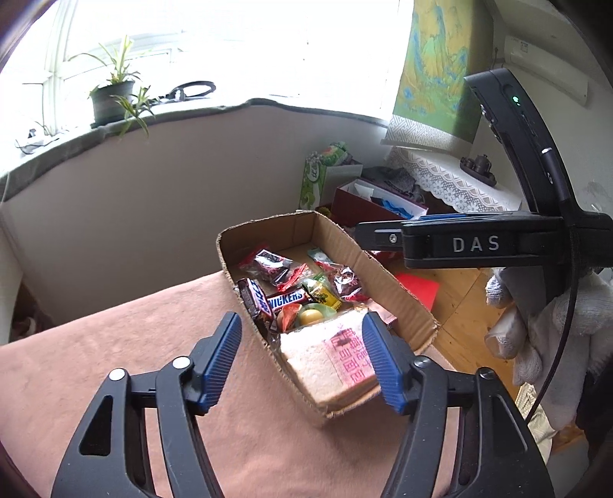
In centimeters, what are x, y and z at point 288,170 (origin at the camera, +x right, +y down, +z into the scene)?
(-4.7, -30.2, 81.1)

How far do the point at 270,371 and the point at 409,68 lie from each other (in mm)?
1195

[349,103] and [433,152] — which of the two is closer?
[433,152]

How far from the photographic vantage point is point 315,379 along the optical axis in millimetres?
193

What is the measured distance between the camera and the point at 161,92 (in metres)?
0.833

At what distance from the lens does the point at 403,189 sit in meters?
0.913

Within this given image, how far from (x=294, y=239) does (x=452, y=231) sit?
11.95 inches

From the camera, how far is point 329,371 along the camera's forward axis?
7.80 inches

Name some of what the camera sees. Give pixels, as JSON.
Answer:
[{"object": "white knit glove", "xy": [536, 336]}]

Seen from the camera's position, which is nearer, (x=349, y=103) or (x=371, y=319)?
(x=371, y=319)

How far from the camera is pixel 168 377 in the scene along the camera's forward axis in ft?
0.210

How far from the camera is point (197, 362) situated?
76 mm

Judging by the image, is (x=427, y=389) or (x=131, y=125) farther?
(x=131, y=125)

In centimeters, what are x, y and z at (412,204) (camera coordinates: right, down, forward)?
(41.2, -18.7, 79.5)

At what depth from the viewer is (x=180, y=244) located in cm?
71.4

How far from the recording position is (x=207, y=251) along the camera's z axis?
0.808 metres

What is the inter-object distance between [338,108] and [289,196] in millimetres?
405

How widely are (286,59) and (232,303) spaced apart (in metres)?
1.588
